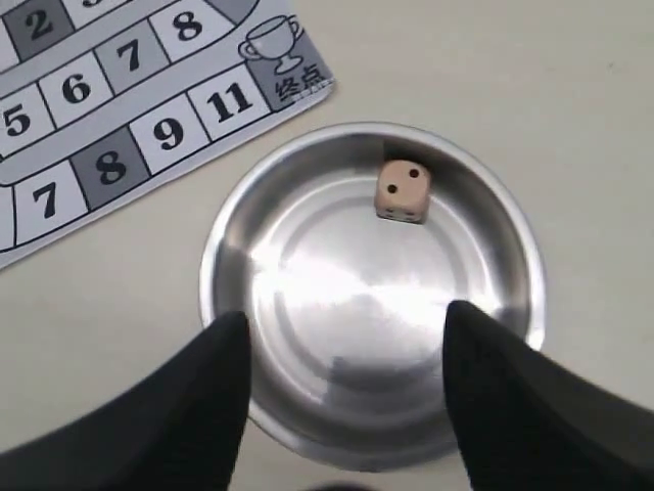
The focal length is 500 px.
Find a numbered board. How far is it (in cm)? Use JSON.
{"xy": [124, 133], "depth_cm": 34.9}
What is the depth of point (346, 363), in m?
0.292
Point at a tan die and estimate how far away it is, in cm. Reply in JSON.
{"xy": [404, 190], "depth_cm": 28.3}
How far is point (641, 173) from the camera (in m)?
0.301
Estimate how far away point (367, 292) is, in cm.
30.2
